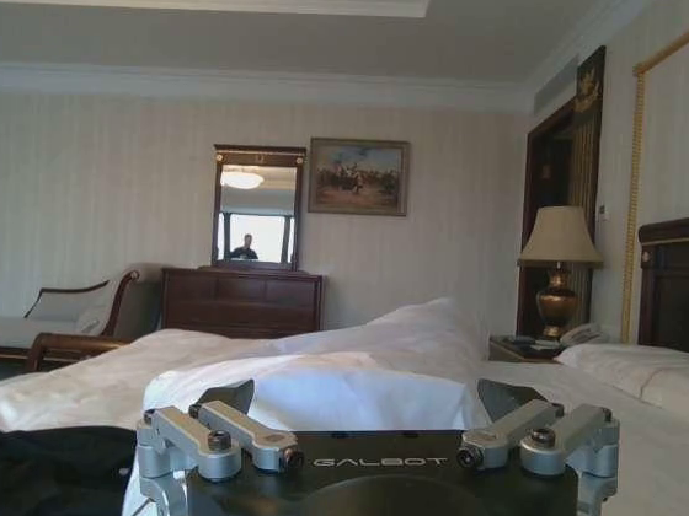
Prompt: What's the z-distance of the spot at (358, 155) from the camera? Report lengths in meters. Answer in a sentence.
Response: Its depth is about 3.90m.

Prompt: Tell me how far into the scene the spot at (242, 98) sits, measured from the camera. Report lengths in meters. Tell me briefly.
Response: 3.92m or so.

Prompt: farther from camera: the spot at (225, 243) or the spot at (625, 192)? Answer in a sentence.
Response: The spot at (225, 243) is further away.

Prompt: Please report the distance between the lens and the spot at (222, 220). Report lengths in meters. Tell me briefly.
Response: Maybe 3.87m.

Prompt: How far is the spot at (286, 241) from me, looking through this camera? Report lengths in meters. Answer in a sentence.
Response: I'd estimate 3.87m.

Prompt: Need depth of the spot at (567, 148) from the camera. Report lengths in meters. Tell me briefly.
Response: Close to 3.53m.

